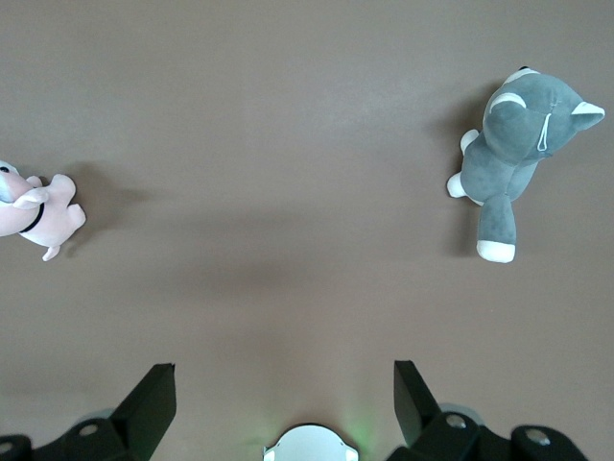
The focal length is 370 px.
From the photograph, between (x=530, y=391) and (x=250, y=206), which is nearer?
(x=250, y=206)

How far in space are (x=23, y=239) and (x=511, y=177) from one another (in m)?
0.831

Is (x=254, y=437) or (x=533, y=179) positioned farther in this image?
(x=254, y=437)

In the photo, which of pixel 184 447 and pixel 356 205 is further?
pixel 184 447

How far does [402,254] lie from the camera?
0.662 m

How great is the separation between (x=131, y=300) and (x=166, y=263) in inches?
4.01

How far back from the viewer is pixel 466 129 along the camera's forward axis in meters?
0.613

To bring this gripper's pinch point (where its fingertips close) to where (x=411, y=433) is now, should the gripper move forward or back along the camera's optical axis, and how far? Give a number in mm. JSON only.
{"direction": "back", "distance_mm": 41}

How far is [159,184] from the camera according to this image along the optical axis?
2.114ft

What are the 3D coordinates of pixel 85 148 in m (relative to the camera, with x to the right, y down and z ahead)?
(-0.384, -0.144, 0.633)

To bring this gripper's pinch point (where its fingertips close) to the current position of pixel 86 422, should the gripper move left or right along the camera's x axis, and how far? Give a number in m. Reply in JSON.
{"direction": "left", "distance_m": 0.054}

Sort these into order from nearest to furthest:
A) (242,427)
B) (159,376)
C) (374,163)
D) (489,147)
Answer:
(159,376)
(489,147)
(374,163)
(242,427)

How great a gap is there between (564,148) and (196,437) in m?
0.877

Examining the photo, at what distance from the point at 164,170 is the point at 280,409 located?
508mm

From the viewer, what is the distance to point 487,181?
550 mm

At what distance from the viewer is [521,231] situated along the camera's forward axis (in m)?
0.649

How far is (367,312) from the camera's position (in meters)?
0.688

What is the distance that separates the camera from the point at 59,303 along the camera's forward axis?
2.288 feet

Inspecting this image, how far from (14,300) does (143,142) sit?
40.0cm

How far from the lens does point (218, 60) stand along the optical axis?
1.966 ft

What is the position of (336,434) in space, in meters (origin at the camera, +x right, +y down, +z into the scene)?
(0.054, 0.406, 0.739)

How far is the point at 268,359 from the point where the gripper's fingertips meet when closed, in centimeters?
58.3

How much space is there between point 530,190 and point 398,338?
1.149ft

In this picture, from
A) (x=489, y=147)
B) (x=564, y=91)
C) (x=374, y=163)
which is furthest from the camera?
(x=374, y=163)

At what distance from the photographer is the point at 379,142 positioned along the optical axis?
2.039 ft

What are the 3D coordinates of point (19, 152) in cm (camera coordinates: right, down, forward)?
(-50.1, -13.8, 63.6)

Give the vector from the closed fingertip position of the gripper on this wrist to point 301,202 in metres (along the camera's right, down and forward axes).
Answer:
(-0.002, -0.111, 0.482)
